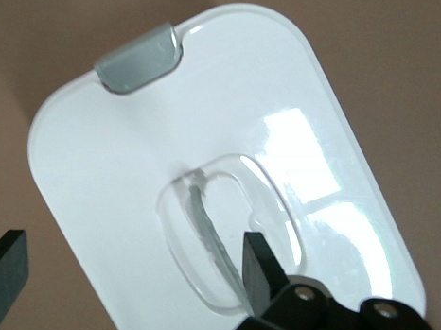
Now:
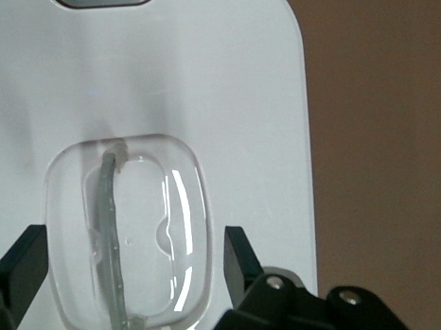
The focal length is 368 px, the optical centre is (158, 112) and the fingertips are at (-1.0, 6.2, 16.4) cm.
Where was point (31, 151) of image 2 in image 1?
[140, 201]
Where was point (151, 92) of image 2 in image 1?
[205, 129]
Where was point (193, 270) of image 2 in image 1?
[288, 240]
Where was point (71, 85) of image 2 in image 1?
[148, 146]
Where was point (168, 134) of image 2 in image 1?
[229, 153]
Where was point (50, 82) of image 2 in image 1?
[134, 150]
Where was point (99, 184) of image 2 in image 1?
[194, 209]
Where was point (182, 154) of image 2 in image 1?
[245, 162]
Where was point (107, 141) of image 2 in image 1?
[188, 174]
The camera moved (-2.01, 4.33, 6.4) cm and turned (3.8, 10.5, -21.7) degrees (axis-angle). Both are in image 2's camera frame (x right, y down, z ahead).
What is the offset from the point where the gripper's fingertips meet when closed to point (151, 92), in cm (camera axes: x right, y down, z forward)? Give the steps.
Same point in image 1: (205, 129)
Lens distortion: small
With the camera's turn undone = (205, 129) rotated by (-3.8, -10.5, 21.7) degrees = (125, 157)
Parallax in y = 157 − 92 = 65 px
Pixels from centre = 157 − 112 = 45 px
Depth = (focal length × move down − pixels from centre × move ahead) / parallax = (368 × 4.33 − 45 × 6.4) / 65 = (1593.44 − 288) / 65 = 1305.44 / 65 = 20.1 cm
Right of the camera = (x − centre x) × depth / focal length = (151 − 158) × 20.1 / 368 = -0.4 cm
Down from the camera = (y − centre y) × depth / focal length = (92 − 112) × 20.1 / 368 = -1.1 cm
From the fingertips = (right, down, depth) − fingertips = (-0.4, -1.1, 20.1) − (-1.0, 6.2, 16.4) = (0.6, -7.3, 3.7) cm
Would closing now pinch that exact spot? no
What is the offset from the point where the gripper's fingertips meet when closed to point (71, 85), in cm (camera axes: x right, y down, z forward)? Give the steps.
Same point in image 1: (148, 146)
Lens distortion: small
With the camera's turn undone = (148, 146) rotated by (-3.8, -10.5, 21.7) degrees = (64, 152)
Parallax in y = 152 − 85 = 67 px
Pixels from centre = 152 − 112 = 40 px
Depth = (focal length × move down − pixels from centre × move ahead) / parallax = (368 × 4.33 − 40 × 6.4) / 67 = (1593.44 − 256) / 67 = 1337.44 / 67 = 20.0 cm
Right of the camera = (x − centre x) × depth / focal length = (71 − 158) × 20.0 / 368 = -4.7 cm
Down from the camera = (y − centre y) × depth / focal length = (85 − 112) × 20.0 / 368 = -1.5 cm
From the fingertips = (right, down, depth) − fingertips = (-4.7, -1.5, 20.0) − (-1.0, 6.2, 16.4) = (-3.7, -7.7, 3.6) cm
Would closing now pinch that exact spot? no
